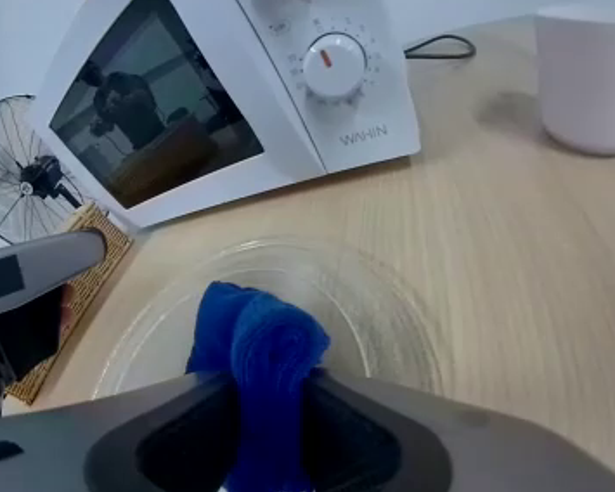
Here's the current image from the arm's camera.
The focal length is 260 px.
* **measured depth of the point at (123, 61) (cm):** 17
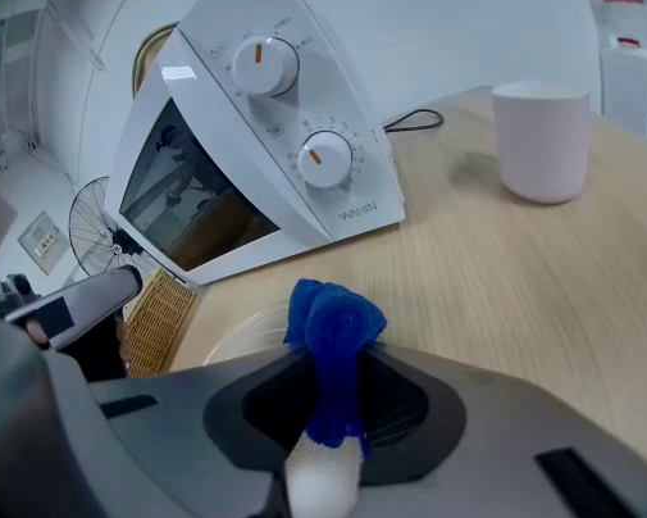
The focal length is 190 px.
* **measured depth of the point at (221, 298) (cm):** 31
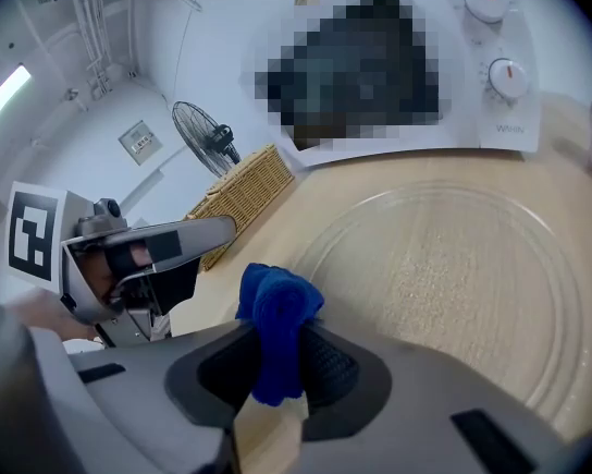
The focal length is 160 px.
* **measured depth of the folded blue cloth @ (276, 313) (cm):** 9
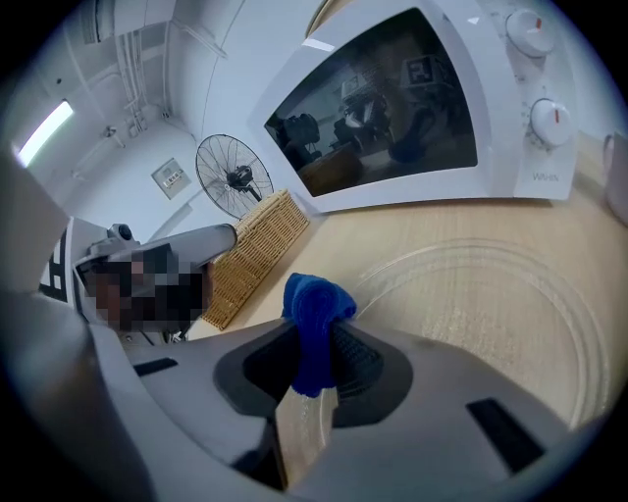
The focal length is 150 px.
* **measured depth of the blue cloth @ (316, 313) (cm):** 9
